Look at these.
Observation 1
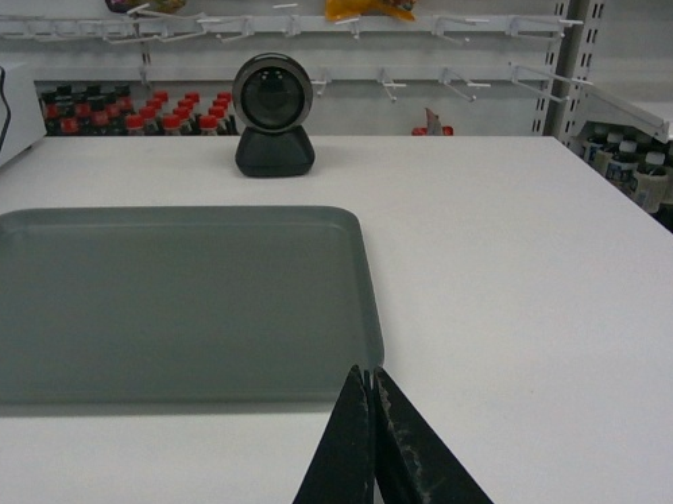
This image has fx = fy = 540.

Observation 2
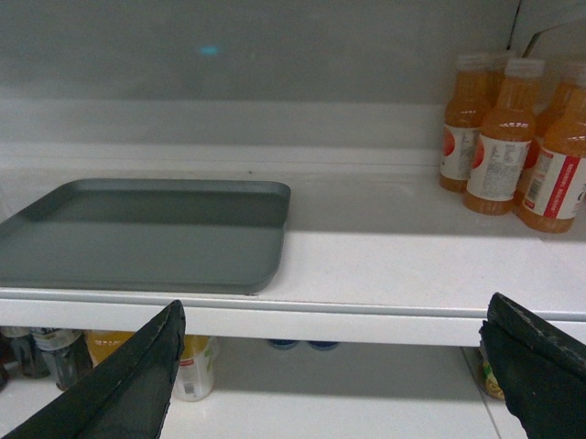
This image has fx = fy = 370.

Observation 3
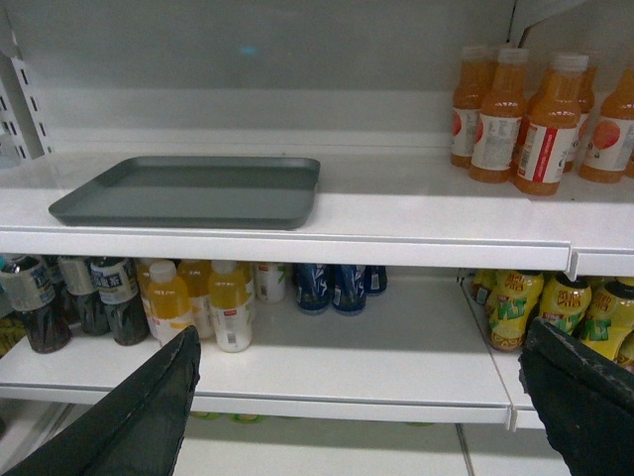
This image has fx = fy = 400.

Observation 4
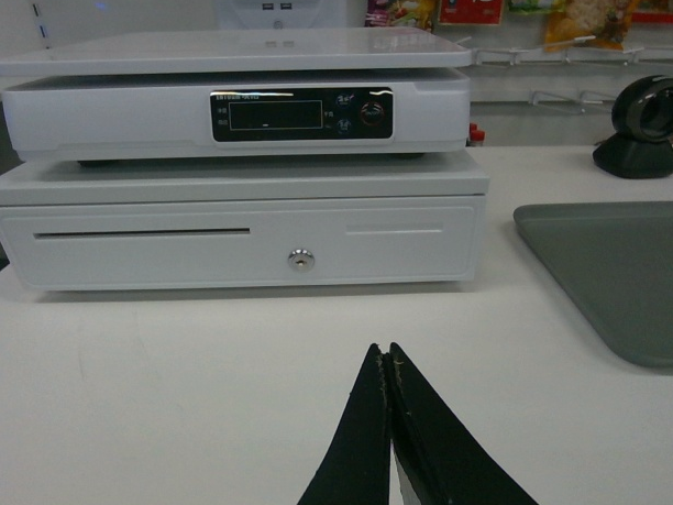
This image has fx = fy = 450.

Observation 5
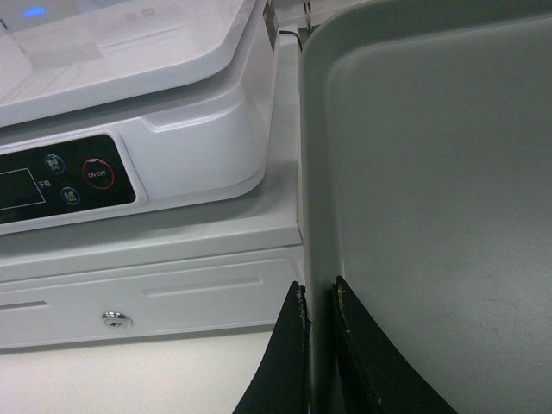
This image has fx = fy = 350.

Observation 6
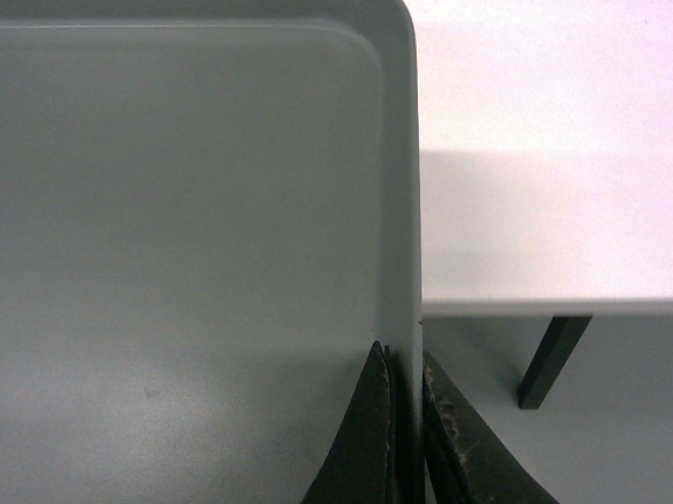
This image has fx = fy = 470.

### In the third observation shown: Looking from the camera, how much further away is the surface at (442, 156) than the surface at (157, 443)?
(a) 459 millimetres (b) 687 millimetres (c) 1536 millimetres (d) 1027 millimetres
b

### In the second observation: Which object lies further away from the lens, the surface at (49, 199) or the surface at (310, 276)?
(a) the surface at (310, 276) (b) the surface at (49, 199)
b

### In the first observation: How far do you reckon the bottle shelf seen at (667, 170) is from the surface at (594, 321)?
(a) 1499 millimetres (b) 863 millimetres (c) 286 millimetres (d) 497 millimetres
b

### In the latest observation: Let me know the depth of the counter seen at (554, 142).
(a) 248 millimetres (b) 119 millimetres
a

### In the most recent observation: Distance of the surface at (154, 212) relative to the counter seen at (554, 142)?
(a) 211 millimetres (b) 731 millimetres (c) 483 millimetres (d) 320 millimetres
a

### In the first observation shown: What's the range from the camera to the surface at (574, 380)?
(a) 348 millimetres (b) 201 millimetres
a

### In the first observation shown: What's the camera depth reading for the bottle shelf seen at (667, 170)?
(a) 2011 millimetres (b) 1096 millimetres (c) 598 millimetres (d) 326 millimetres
b

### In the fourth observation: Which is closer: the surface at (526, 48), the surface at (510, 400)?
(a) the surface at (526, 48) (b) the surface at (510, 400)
b

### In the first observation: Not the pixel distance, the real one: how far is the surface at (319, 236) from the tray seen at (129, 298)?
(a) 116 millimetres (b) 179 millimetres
b

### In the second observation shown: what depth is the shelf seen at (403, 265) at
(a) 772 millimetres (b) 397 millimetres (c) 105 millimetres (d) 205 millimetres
b

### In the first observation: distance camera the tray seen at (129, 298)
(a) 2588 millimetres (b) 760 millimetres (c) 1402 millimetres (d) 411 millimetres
d

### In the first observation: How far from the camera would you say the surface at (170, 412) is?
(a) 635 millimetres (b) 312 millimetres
b

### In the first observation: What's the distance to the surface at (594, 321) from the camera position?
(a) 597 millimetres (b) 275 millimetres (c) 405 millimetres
c

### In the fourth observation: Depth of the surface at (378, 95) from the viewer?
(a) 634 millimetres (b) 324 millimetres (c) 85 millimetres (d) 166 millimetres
b

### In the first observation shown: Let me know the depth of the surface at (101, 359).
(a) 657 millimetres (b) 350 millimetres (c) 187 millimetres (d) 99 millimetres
b

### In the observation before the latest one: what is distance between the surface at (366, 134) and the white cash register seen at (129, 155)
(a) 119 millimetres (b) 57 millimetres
a

